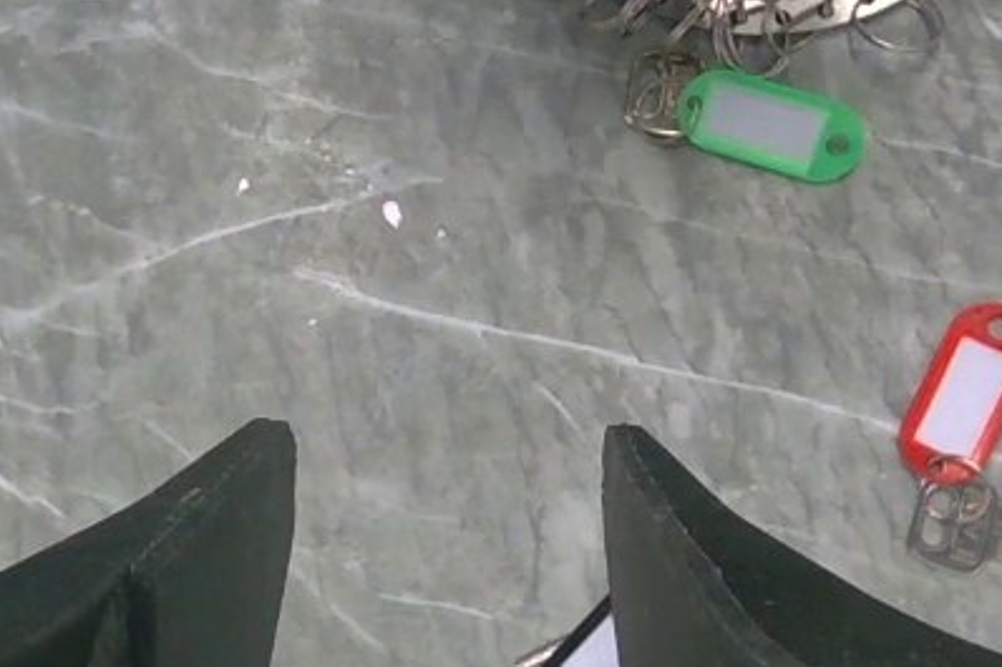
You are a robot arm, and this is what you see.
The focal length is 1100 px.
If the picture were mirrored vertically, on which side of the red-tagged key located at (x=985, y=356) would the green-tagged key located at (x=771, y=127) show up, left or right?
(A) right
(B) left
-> (B) left
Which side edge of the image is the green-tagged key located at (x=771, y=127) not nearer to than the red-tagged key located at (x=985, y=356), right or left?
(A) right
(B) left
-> (A) right
